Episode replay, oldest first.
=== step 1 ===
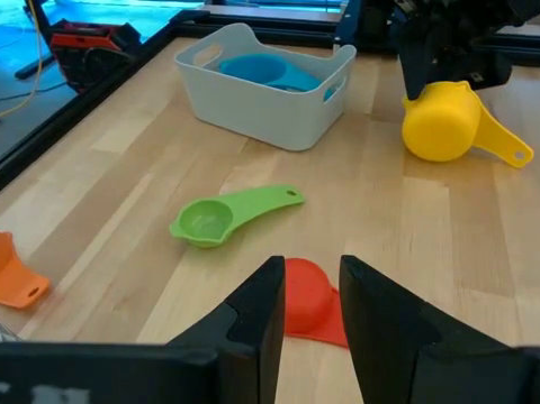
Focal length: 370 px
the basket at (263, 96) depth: 15 in
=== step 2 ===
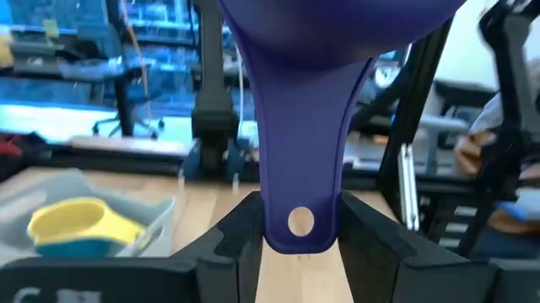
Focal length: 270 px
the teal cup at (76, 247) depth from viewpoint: 12 in
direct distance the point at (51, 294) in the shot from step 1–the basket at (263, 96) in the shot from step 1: 11 in
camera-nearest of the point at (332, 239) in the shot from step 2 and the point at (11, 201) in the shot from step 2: The point at (332, 239) in the shot from step 2
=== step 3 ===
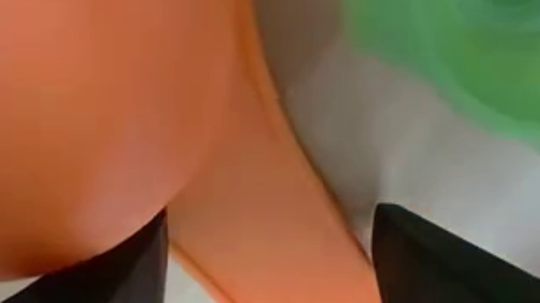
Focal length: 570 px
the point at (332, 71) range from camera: 4 in
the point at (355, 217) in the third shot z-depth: 5 in
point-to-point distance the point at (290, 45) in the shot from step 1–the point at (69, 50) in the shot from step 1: 76 in
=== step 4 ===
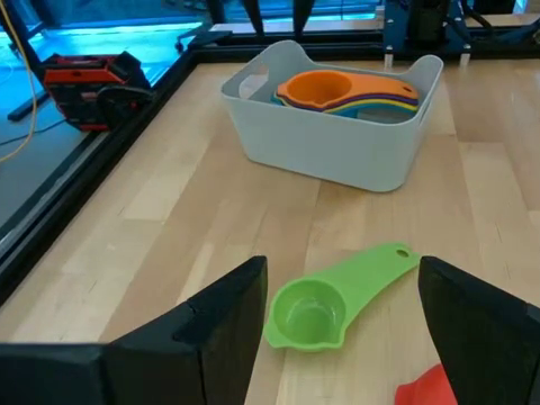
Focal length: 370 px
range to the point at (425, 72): 14 in
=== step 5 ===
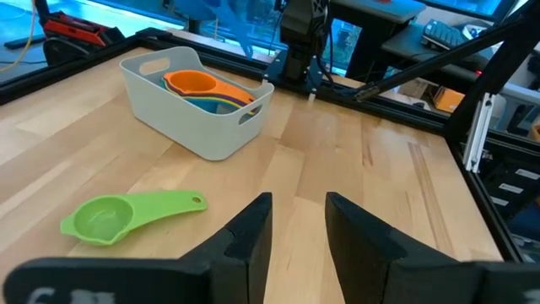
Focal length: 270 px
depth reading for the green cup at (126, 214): 11 in
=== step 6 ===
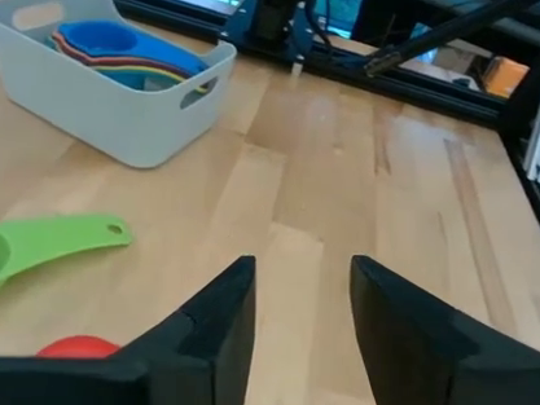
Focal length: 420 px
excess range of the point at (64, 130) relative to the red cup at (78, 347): 6 in
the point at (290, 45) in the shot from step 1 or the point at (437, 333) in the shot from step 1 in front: The point at (437, 333) in the shot from step 1
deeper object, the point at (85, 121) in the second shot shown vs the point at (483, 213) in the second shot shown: The point at (85, 121) in the second shot shown
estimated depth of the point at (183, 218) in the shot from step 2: 17 in
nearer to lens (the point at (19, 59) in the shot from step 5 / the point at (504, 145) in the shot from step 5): The point at (504, 145) in the shot from step 5
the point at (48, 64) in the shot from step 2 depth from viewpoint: 62 in
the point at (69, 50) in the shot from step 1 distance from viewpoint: 82 in
